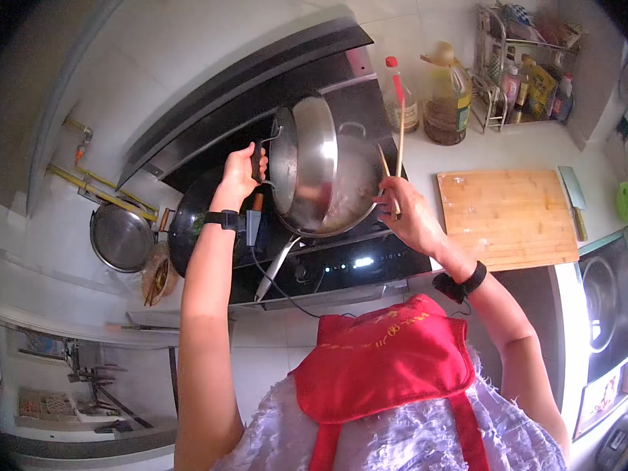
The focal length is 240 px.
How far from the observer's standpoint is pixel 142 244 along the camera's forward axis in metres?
1.011

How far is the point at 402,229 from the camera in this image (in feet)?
1.218

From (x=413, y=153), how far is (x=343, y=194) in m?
0.305

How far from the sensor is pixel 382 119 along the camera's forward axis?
2.203 ft

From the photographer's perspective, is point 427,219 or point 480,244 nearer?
point 427,219

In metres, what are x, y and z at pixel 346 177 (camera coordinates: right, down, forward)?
(0.092, -0.162, 0.663)

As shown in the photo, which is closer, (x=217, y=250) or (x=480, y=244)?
(x=217, y=250)

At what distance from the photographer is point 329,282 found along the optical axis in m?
0.733

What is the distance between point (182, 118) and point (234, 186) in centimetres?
40.1

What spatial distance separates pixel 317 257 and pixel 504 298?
1.738 feet

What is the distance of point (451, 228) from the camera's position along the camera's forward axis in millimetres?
588

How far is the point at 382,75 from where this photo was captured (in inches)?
24.52

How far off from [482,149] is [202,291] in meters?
0.868

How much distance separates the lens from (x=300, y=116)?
1.288 ft

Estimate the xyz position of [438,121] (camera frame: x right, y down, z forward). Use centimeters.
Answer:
(38.5, -36.2, 62.6)

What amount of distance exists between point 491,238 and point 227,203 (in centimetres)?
65.2

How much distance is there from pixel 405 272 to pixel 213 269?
1.742ft

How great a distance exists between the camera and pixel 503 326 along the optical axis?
0.931ft

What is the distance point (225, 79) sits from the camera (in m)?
0.506

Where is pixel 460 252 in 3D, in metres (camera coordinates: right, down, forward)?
(0.238, 0.026, 0.342)
